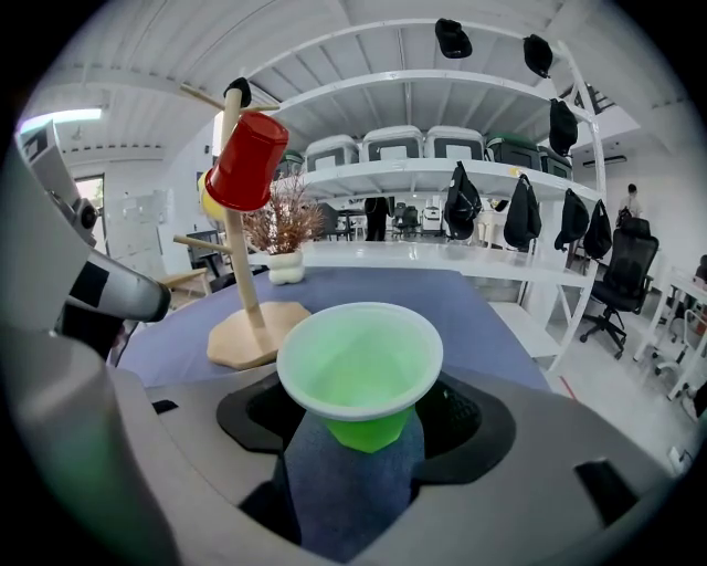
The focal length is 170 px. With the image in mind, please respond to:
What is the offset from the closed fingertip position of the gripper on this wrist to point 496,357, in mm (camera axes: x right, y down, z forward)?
(153, 30, 37)

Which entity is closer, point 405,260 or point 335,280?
point 335,280

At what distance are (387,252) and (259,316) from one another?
0.680 m

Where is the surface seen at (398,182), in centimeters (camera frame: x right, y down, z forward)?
(18.7, -51.0, 78.2)

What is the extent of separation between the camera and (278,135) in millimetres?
104

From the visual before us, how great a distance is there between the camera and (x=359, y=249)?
3.005ft

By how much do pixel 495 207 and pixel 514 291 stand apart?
26.78 inches

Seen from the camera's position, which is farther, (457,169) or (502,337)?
(457,169)

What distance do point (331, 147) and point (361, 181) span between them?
25.3 cm

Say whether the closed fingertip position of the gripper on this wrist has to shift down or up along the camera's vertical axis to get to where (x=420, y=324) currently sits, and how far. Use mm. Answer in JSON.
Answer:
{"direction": "up", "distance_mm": 32}

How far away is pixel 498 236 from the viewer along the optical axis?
261.6 cm

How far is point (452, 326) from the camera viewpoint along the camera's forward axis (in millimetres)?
207

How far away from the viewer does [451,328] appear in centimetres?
20.3

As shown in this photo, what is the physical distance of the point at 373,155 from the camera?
0.665 m

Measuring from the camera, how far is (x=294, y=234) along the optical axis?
1.211 feet

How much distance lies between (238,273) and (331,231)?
6.659 feet

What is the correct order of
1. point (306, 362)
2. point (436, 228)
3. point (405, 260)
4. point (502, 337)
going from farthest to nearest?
point (436, 228) > point (405, 260) > point (502, 337) > point (306, 362)

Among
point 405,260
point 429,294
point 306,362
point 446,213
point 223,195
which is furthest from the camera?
point 405,260

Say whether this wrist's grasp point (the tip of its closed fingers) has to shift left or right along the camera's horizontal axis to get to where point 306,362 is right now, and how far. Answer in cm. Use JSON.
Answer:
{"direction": "left", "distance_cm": 2.1}

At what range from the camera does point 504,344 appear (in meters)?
0.158

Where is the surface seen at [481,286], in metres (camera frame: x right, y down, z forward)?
(0.933, 0.042, 1.153)

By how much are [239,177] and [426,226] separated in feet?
19.142

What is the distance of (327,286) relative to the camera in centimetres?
38.1

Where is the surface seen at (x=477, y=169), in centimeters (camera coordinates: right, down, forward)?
(40.8, -39.6, 45.5)

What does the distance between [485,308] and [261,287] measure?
1.613 ft

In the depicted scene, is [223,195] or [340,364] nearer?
[340,364]

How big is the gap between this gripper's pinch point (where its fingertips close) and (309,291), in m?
0.275
